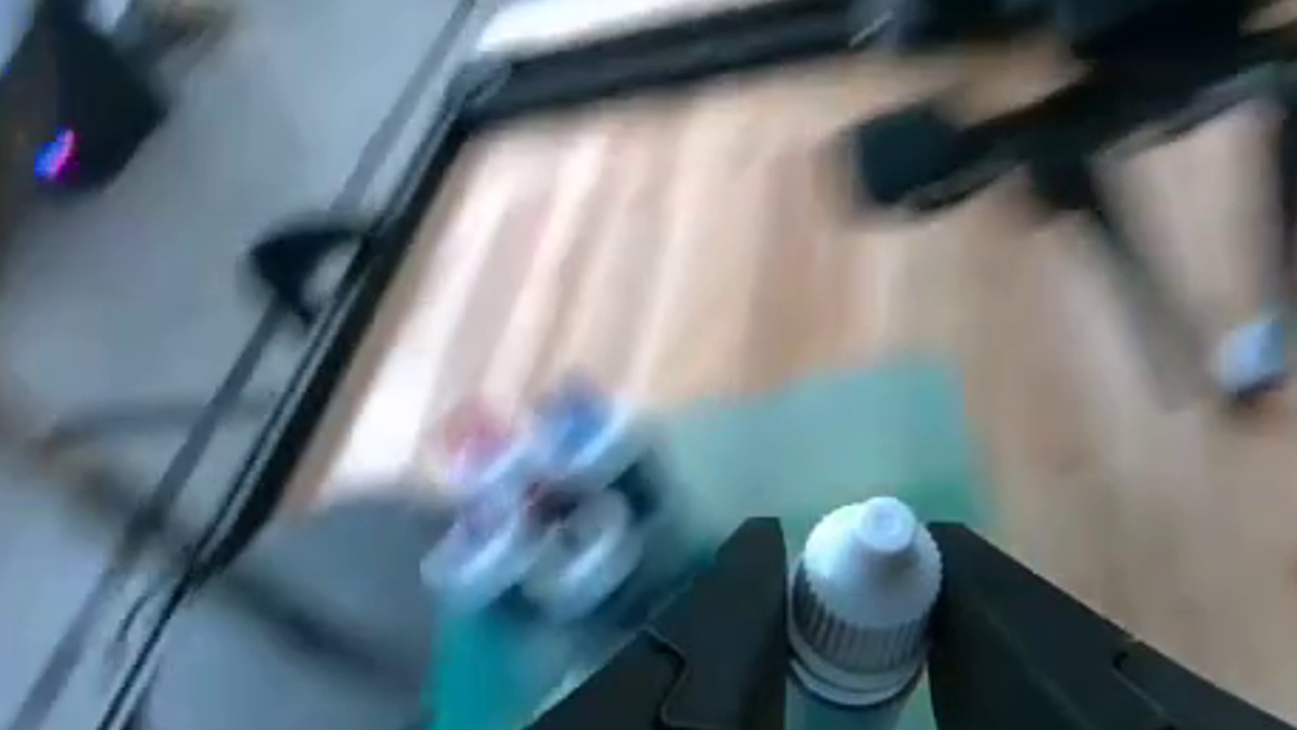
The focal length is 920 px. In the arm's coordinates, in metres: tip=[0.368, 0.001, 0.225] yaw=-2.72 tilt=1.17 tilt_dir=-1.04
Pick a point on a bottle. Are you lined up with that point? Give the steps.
Bottle: pixel (864, 600)
Spot straight below the gripper: (874, 573)
Error right in the image ≈ 0.000 m
Error up in the image ≈ -0.012 m
Image right, in the arm's axes = (cos(yaw), sin(yaw)) = (cos(-2.72), sin(-2.72)) = (-0.912, -0.409)
Image up, in the arm's axes = (-sin(yaw), cos(yaw)) = (0.409, -0.912)
Move = error right × image right + error up × image up = 0.000 × (-0.912, -0.409) + (-0.012) × (0.409, -0.912) = (-0.005, 0.011) m
Target = tip + move = (0.368, 0.001) + (-0.005, 0.011) = (0.363, 0.012) m
Distance to move = √((-0.005)² + 0.011²) = 0.012 m
Lined up (within 0.02 m)? 0.012 < 0.02, so yes
